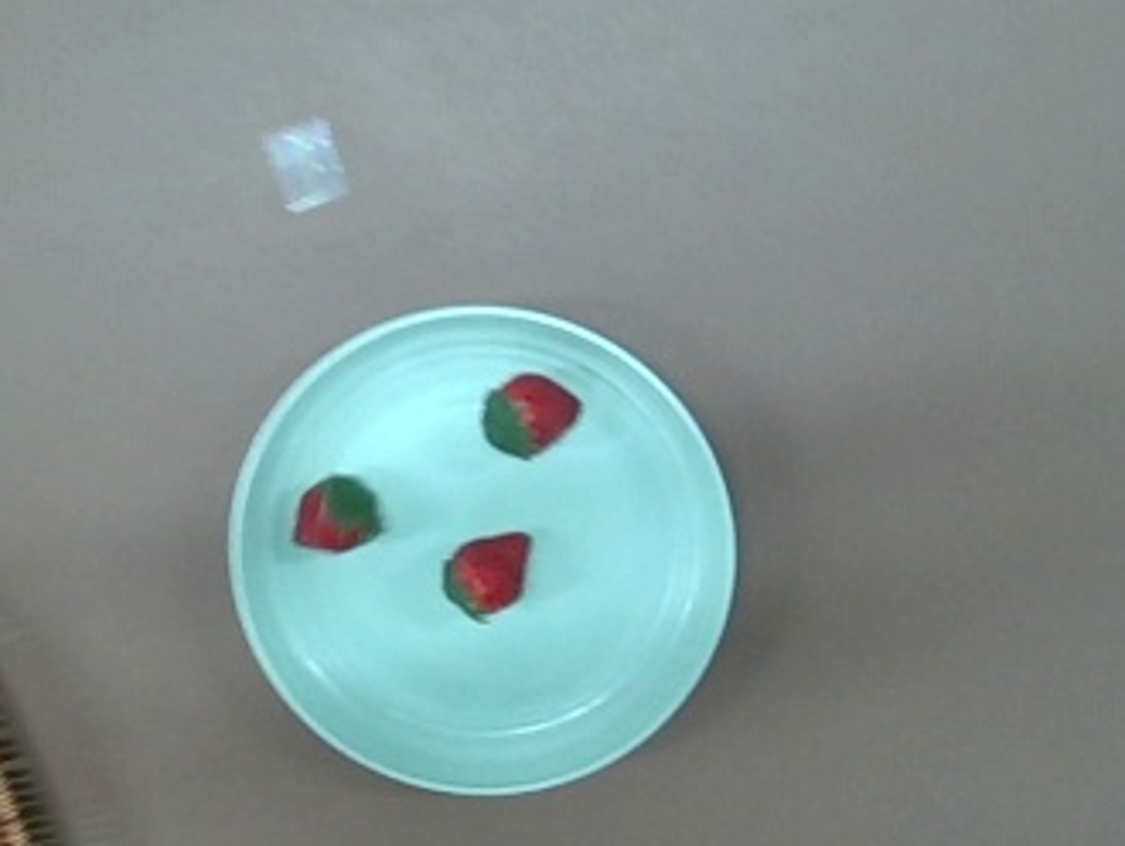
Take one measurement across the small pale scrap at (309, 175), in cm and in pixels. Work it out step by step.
Actual size ≈ 3.1 cm
Opposite edges: (293, 127), (319, 205)
Size in the image = sqrt((319 - 293)^2 + (205 - 127)^2) = 82 px
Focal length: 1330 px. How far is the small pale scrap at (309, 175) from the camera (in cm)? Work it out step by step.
Distance from the camera = focal length * actual size / size in the image = 1330 * 3.1 / 82 = 50.3 cm
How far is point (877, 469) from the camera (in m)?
0.525
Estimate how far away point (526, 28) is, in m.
0.496
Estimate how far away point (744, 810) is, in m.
0.565
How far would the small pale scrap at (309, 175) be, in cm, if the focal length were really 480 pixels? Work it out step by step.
Distance from the camera = focal length * actual size / size in the image = 480 * 3.1 / 82 = 18.1 cm
